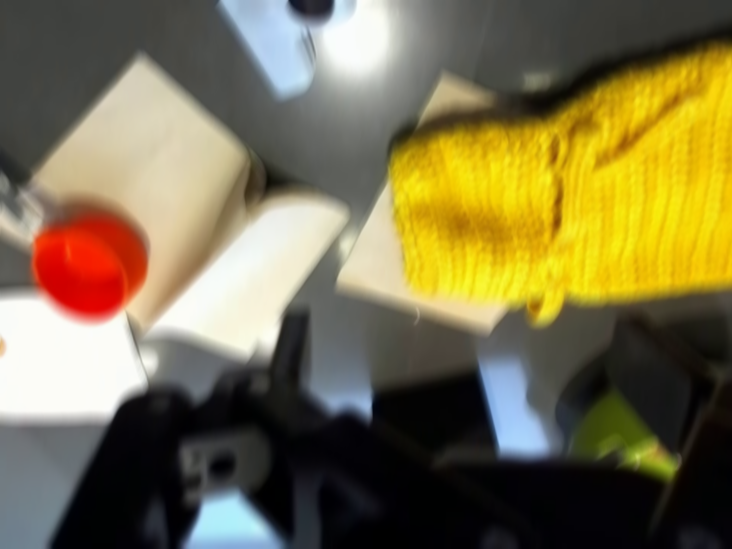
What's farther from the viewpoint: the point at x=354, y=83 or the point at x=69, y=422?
The point at x=69, y=422.
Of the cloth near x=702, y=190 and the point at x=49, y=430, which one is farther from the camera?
The point at x=49, y=430.
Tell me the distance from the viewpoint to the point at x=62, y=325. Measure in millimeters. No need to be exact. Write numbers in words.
Four hundred twenty-two millimetres.
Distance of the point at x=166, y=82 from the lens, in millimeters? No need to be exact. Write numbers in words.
Three hundred eight millimetres.
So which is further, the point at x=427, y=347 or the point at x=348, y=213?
The point at x=427, y=347.
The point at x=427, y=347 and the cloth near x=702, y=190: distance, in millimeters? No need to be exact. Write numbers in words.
Two hundred eighteen millimetres.
